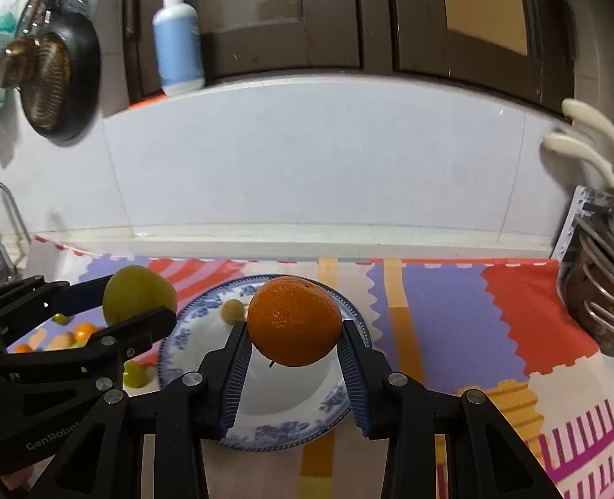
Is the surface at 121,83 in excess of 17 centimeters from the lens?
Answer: yes
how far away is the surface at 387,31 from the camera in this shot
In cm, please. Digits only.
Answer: 26.2
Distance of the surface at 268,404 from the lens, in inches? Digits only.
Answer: 8.3
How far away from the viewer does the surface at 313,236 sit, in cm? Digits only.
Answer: 36.0
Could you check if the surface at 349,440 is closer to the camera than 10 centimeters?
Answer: no
